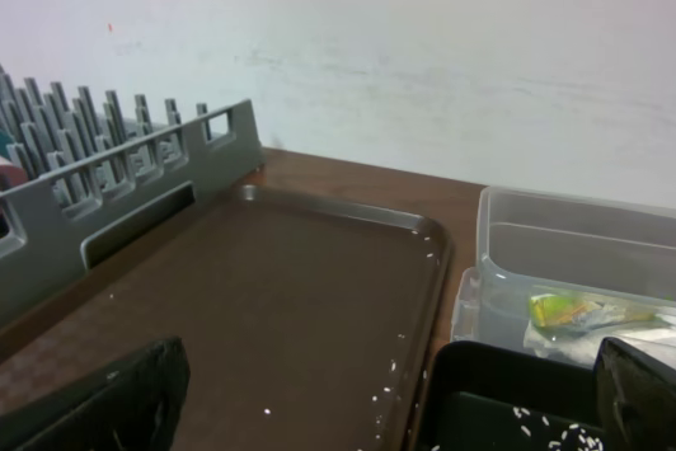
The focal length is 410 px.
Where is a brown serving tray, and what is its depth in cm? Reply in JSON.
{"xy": [289, 278], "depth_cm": 39.1}
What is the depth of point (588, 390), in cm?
26.6
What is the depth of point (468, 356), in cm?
27.9
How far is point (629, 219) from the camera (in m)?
0.34
